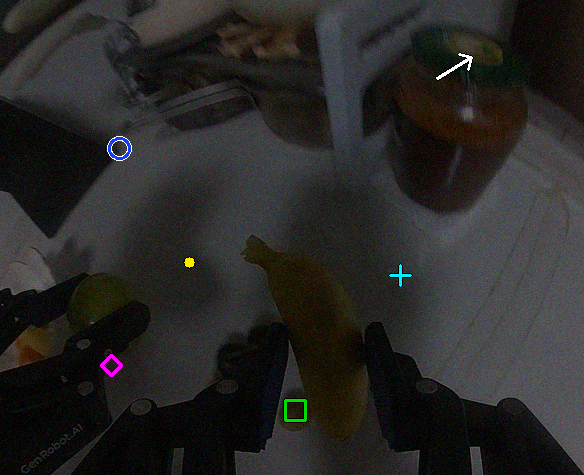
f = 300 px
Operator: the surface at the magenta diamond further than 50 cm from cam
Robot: no
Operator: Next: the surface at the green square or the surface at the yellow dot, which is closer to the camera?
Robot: surface at the green square
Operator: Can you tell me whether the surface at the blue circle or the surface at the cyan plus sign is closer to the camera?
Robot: surface at the cyan plus sign
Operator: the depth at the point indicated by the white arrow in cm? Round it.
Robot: 12
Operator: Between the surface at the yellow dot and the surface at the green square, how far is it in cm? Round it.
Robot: 16
